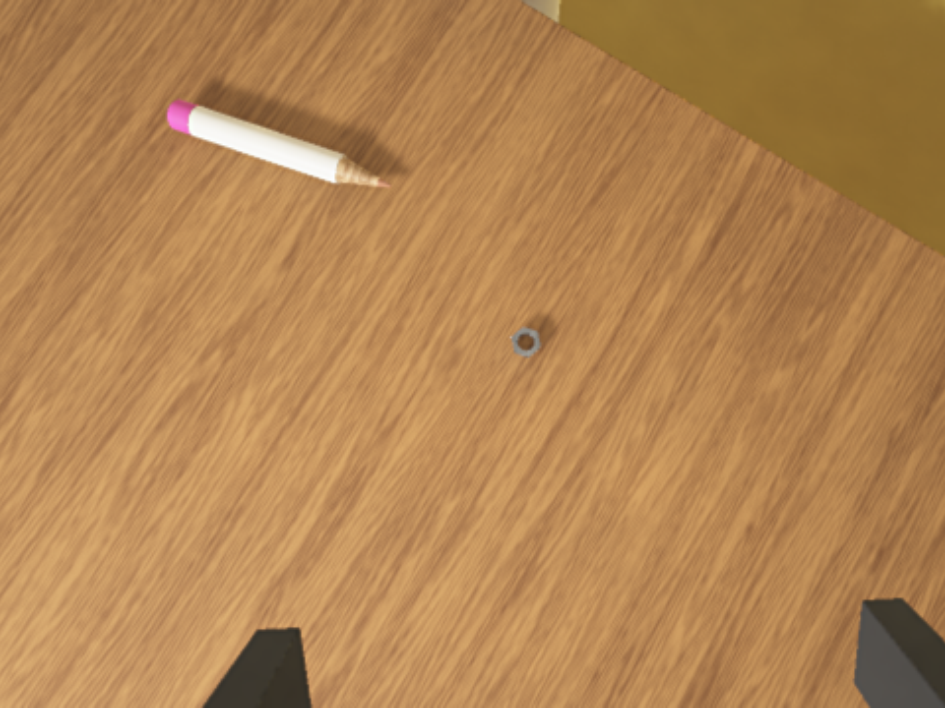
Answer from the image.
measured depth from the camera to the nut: 39 centimetres
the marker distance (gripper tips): 36 centimetres
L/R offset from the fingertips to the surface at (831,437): right: 17 centimetres
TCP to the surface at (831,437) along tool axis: 26 centimetres
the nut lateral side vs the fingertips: left
